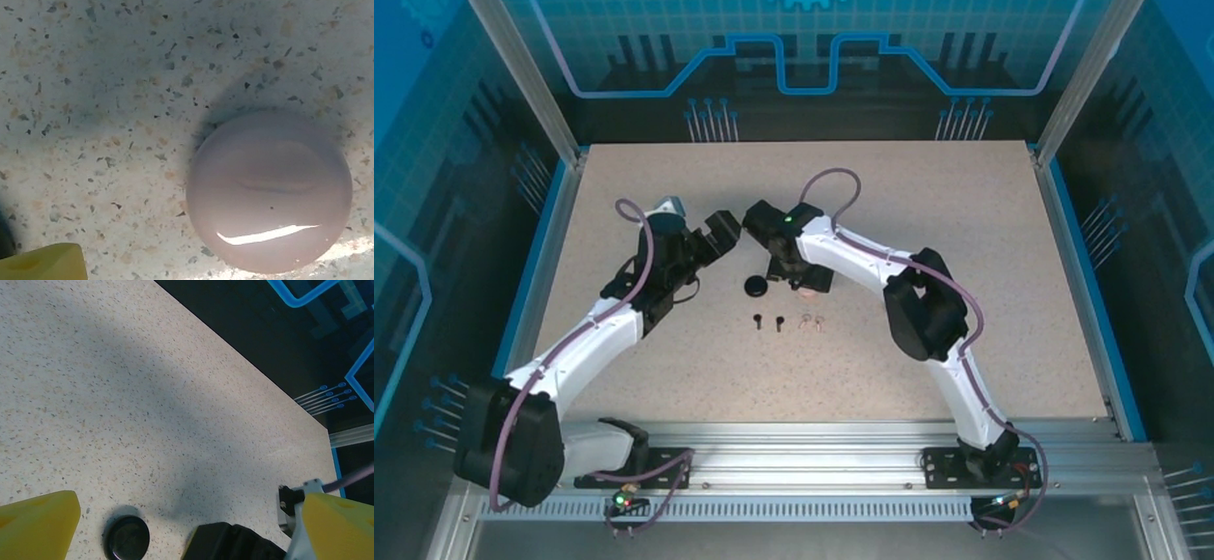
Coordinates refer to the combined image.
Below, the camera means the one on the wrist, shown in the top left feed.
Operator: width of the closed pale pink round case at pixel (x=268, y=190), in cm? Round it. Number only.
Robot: 5
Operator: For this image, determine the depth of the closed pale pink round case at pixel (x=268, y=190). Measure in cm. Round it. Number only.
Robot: 11
